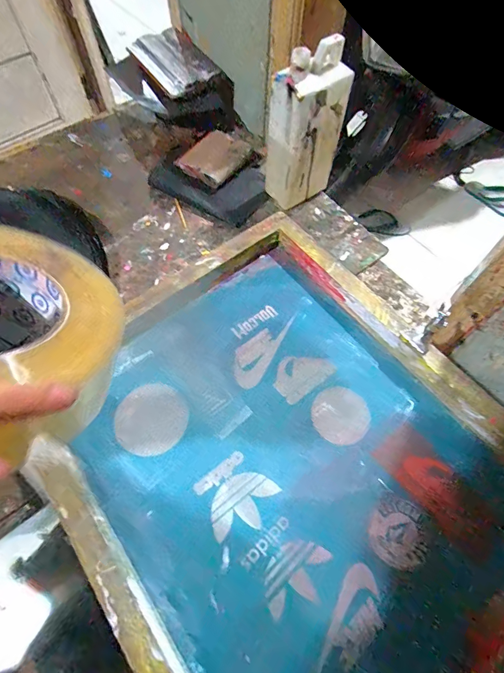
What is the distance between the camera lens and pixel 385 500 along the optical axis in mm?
411

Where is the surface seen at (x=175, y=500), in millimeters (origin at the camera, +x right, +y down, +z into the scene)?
(-86, 186, 415)

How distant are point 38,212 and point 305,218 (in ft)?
1.320

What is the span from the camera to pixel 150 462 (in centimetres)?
43.1

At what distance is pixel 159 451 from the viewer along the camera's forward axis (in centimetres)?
43.8

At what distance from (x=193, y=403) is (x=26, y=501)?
0.217 m

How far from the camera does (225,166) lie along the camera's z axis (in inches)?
25.07

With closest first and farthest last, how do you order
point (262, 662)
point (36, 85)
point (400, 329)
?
1. point (262, 662)
2. point (400, 329)
3. point (36, 85)

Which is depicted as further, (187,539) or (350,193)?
(350,193)

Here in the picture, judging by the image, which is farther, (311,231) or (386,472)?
(311,231)

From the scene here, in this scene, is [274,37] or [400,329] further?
[274,37]

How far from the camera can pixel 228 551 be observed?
15.39 inches

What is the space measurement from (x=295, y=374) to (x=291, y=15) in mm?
498

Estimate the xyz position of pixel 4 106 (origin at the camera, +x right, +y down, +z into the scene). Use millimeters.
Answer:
(-874, -813, 1295)

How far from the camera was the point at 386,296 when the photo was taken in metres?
0.739

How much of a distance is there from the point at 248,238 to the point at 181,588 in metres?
0.441

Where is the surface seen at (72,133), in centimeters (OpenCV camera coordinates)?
(-34.9, -39.5, 71.1)

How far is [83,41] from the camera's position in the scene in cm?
135.1

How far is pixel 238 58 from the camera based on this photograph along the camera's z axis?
2.076 ft

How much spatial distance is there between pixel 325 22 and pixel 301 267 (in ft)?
1.095

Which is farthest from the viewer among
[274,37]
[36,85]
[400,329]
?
[36,85]

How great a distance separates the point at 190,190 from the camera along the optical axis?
630mm

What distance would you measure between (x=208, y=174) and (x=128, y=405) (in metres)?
0.411
